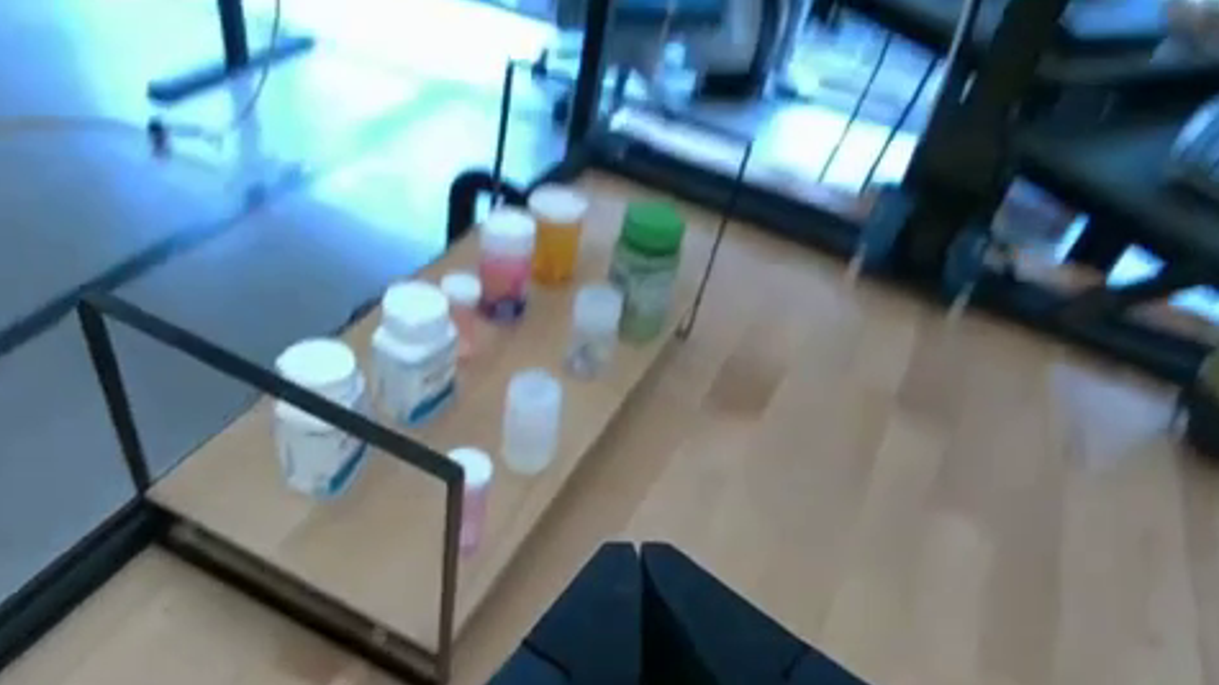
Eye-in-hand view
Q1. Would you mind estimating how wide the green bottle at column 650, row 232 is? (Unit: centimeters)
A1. 4.8 centimeters

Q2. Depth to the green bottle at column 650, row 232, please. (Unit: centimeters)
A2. 57.8 centimeters

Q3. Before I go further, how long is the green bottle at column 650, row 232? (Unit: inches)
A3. 4.2 inches

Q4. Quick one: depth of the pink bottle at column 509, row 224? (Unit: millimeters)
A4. 580 millimeters

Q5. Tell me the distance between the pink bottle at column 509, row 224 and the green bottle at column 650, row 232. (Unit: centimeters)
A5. 9.8 centimeters

